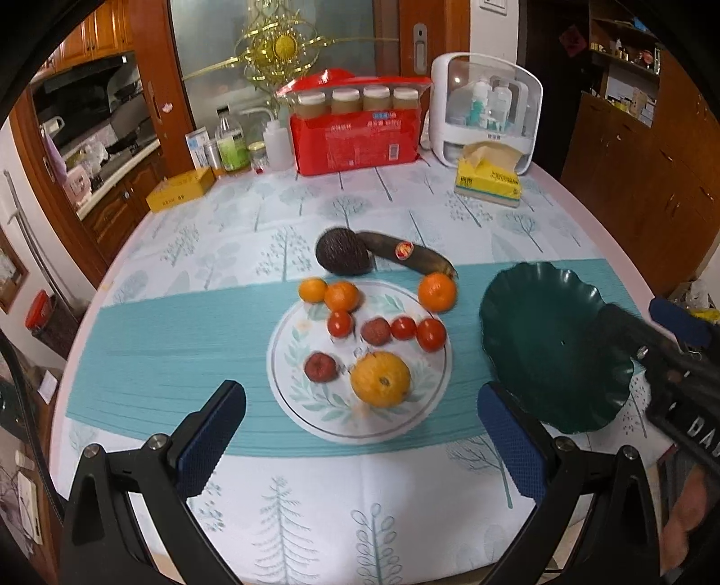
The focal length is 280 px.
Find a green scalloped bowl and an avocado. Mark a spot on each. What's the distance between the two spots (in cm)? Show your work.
Green scalloped bowl: pixel (538, 311), depth ≈ 30.6 cm
Avocado: pixel (341, 252), depth ≈ 33.3 cm
Gap in the image plane ≈ 26.6 cm
Depth gap = 33.3 − 30.6 = 2.7 cm
Straight-line distance = √(gap in the image plane² + depth gap²) = √(26.6² + 2.7²) = 26.7 cm
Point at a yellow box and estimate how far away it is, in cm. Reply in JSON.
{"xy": [183, 187], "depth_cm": 54.5}
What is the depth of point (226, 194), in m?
0.560
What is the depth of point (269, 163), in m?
0.607
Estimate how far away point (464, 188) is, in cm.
48.1
